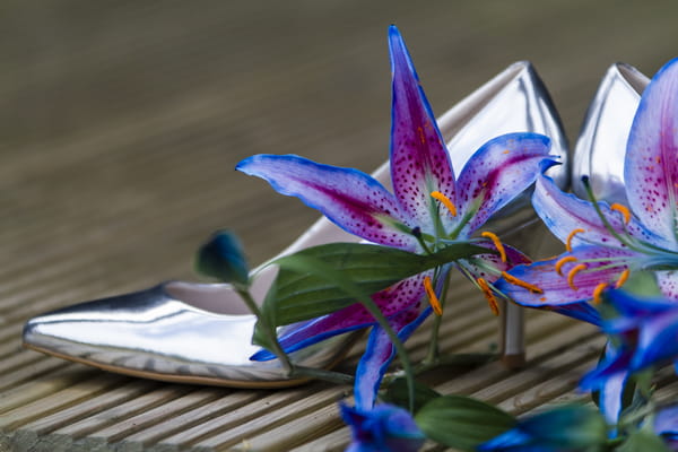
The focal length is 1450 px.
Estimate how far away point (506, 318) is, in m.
0.642
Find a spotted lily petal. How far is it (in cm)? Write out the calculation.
Pixel: (416, 141)
Endpoints: (393, 26), (429, 232)
Span in the image = √((429 − 393)² + (232 − 26)²) = 209 px
Actual span ≈ 7.9 cm
Distance = focal length × actual span ÷ span in the image = 1450 × 7.9 ÷ 209 = 54.8 cm
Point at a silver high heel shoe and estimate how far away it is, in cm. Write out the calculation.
Pixel: (218, 311)
Endpoints: (42, 351), (562, 130)
Span in the image = √((562 − 42)² + (351 − 130)²) = 565 px
Actual span ≈ 24.6 cm
Distance = focal length × actual span ÷ span in the image = 1450 × 24.6 ÷ 565 = 63.1 cm
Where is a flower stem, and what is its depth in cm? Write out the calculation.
Pixel: (436, 328)
Endpoints: (429, 364), (448, 274)
Span in the image = √((448 − 429)² + (364 − 274)²) = 92 px
Actual span ≈ 3.8 cm
Distance = focal length × actual span ÷ span in the image = 1450 × 3.8 ÷ 92 = 59.9 cm
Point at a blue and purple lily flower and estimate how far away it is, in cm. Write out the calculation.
Pixel: (406, 213)
Endpoints: (267, 358), (443, 141)
Span in the image = √((443 − 267)² + (358 − 141)²) = 279 px
Actual span ≈ 10.6 cm
Distance = focal length × actual span ÷ span in the image = 1450 × 10.6 ÷ 279 = 55.1 cm
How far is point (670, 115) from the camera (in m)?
0.524
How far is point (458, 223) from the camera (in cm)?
55.2
